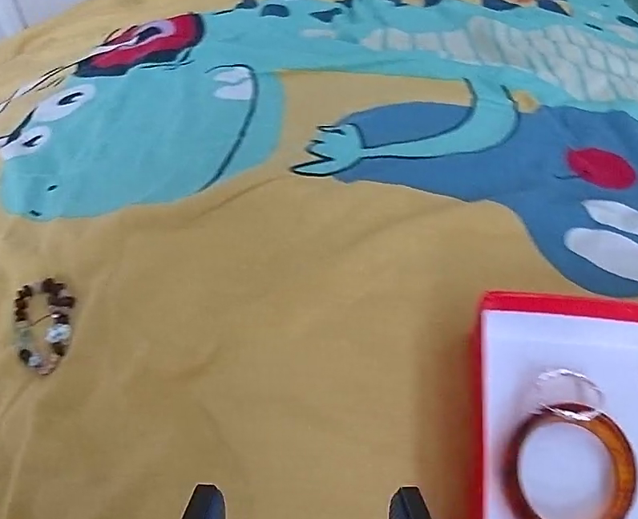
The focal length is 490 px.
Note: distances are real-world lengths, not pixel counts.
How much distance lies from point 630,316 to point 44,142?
566 millimetres

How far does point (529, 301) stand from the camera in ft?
0.787

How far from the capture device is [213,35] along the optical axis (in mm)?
604

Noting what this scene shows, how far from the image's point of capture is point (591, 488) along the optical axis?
203mm

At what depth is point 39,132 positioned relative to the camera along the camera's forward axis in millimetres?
511

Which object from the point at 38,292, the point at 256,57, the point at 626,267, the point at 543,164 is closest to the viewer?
the point at 626,267

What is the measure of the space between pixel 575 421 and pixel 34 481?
311 mm

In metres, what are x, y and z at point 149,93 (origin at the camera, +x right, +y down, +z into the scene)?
(-0.186, -0.196, 0.518)

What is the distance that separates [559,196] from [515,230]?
0.193ft

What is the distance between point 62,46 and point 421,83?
66.5 centimetres

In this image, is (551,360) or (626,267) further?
(626,267)

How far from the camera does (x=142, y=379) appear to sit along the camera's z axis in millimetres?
279

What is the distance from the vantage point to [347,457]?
23.2 centimetres

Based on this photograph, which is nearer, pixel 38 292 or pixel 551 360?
pixel 551 360

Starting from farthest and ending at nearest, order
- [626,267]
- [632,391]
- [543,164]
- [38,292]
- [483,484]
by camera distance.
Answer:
[543,164] → [38,292] → [626,267] → [632,391] → [483,484]

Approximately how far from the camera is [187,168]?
40.5 centimetres

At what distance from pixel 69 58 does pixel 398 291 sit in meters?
0.692

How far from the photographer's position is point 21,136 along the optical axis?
0.516 m

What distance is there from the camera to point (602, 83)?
1.478 ft

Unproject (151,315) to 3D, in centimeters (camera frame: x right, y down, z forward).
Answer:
(-10.8, 3.4, 30.7)

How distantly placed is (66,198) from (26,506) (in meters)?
0.274

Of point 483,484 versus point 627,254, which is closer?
point 483,484

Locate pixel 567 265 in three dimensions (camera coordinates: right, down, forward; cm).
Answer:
(16.0, -0.3, 29.4)
